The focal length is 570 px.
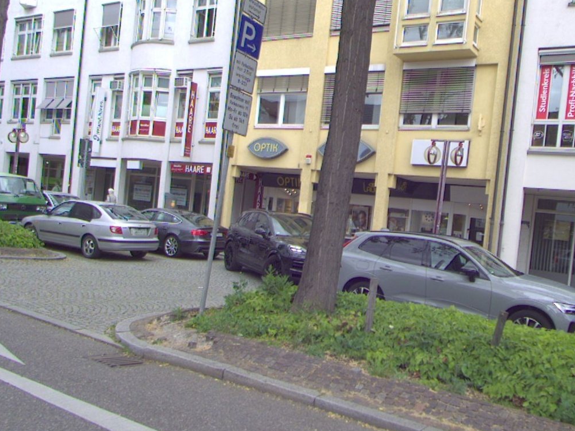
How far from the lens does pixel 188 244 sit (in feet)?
56.0

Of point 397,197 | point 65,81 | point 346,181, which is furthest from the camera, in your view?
point 65,81

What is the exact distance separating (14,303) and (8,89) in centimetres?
2972

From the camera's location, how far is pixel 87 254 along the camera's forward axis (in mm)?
15378

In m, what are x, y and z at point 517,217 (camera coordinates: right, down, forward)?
(6.91, 0.05, 16.45)

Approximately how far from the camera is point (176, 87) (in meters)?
25.6

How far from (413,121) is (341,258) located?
1370 centimetres

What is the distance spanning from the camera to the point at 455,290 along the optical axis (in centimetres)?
901

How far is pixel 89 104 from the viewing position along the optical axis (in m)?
29.8

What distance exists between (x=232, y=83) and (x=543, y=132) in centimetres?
1259

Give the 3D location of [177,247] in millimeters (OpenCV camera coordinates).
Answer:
(-3227, 925, 17404)

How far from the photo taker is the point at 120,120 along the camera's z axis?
2813 centimetres

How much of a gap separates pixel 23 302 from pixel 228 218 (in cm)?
1547

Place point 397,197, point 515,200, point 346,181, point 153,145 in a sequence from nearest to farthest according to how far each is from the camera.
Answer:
1. point 346,181
2. point 515,200
3. point 397,197
4. point 153,145

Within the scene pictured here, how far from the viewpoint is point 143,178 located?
1312 inches

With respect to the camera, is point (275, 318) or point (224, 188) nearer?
point (275, 318)

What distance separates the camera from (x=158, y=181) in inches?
1198

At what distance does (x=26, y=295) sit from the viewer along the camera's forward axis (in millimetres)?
8745

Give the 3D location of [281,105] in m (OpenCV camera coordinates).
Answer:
(-0.18, -4.09, 22.40)

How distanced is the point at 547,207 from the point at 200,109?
14.7 m

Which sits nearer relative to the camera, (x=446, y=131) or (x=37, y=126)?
(x=446, y=131)

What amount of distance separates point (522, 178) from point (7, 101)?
29.2 m
